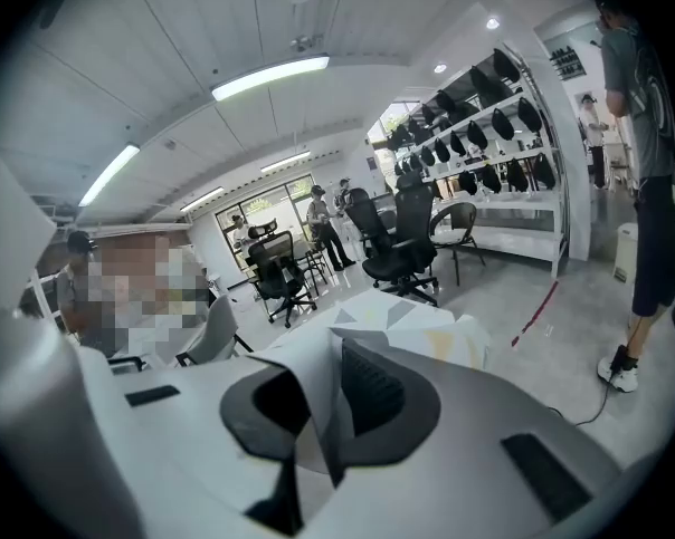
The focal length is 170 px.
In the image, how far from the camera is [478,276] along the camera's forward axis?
1359 millimetres

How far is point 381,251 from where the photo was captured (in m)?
1.666

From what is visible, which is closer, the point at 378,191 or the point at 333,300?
the point at 333,300

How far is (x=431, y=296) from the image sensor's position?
1.431 metres

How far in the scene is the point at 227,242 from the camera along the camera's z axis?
4368 mm

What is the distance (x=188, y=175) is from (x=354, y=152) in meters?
4.386

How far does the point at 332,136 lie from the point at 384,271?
3621 mm

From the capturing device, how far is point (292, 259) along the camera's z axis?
6.184 ft

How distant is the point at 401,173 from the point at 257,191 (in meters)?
3.879

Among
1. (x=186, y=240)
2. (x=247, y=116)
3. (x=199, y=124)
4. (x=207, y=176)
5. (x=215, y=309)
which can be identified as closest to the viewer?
(x=215, y=309)

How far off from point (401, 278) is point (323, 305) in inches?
39.97

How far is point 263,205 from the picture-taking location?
4.343 metres

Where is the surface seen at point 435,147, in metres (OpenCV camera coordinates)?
(1.049, -1.270, 1.384)

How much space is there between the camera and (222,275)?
15.032 ft

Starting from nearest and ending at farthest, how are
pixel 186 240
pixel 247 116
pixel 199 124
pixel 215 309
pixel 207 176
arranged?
pixel 215 309, pixel 199 124, pixel 247 116, pixel 207 176, pixel 186 240

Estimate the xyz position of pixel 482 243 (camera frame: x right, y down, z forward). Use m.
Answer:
(1.578, -0.255, 1.501)

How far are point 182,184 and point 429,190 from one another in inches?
167.56

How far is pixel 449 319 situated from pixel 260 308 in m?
2.768

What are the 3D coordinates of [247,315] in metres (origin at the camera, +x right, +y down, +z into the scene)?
(-1.463, 0.767, 2.525)

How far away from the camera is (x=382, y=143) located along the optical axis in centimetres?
442.8

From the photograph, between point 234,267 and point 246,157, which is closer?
point 246,157

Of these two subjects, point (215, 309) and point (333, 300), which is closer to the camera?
point (215, 309)

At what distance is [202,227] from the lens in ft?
13.224
